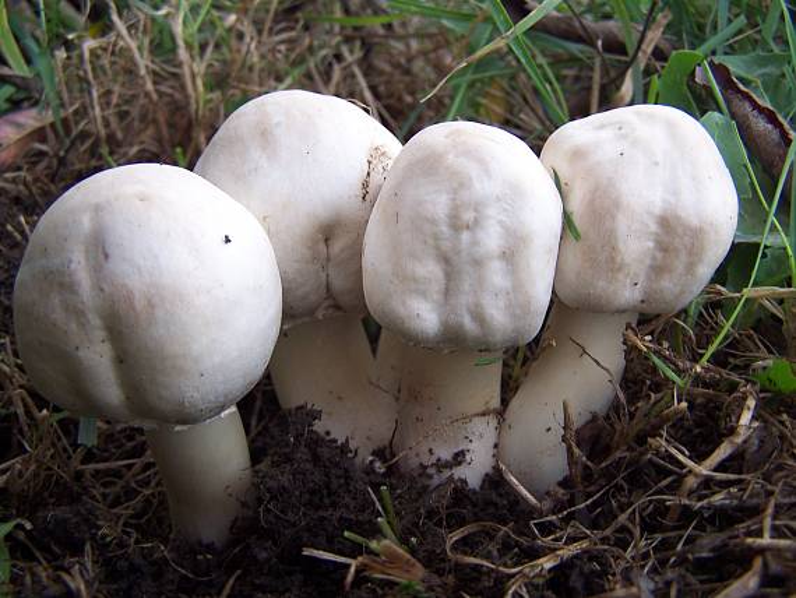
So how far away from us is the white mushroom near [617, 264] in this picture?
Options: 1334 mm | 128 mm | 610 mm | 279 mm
279 mm
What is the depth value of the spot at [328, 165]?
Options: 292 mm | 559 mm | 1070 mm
292 mm
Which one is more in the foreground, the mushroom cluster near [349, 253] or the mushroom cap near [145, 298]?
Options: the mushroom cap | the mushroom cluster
the mushroom cap
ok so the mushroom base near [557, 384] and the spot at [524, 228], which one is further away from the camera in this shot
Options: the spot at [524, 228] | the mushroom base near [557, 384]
the mushroom base near [557, 384]
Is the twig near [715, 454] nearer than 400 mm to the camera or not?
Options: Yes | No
Yes
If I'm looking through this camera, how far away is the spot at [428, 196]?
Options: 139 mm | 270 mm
270 mm
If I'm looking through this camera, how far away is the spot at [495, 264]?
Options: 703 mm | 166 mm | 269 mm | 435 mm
269 mm
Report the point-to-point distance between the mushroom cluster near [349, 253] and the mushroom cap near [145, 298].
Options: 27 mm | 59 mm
59 mm
